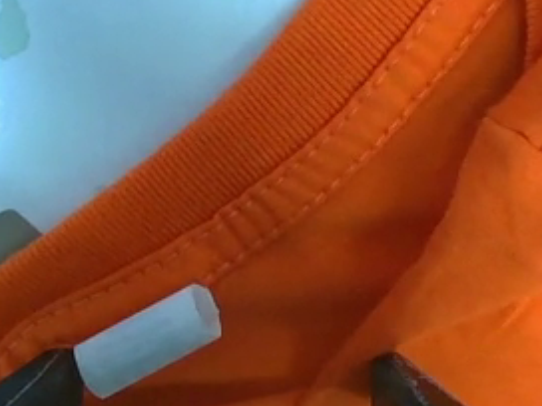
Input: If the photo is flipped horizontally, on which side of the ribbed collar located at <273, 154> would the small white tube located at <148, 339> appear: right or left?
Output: Right
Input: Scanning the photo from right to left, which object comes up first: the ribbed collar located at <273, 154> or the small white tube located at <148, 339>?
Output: The ribbed collar
